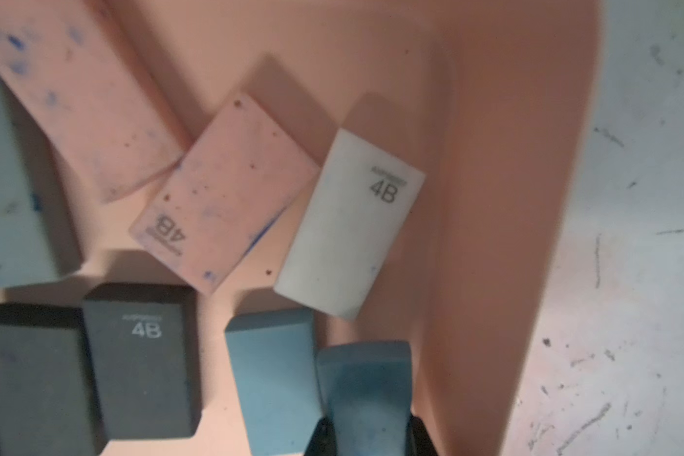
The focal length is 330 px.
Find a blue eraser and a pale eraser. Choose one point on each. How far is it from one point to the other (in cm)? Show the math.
Blue eraser: at (366, 372), depth ≈ 8.5 cm
Pale eraser: at (369, 186), depth ≈ 8.4 cm
Gap in the image plane ≈ 4.4 cm
Depth gap = 8.5 - 8.4 = 0.1 cm
Total distance = √(gap in the image plane² + depth gap²) = √(4.4² + 0.1²) = 4.4 cm
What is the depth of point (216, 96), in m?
0.081
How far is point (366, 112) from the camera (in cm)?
8.7
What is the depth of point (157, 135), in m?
0.076
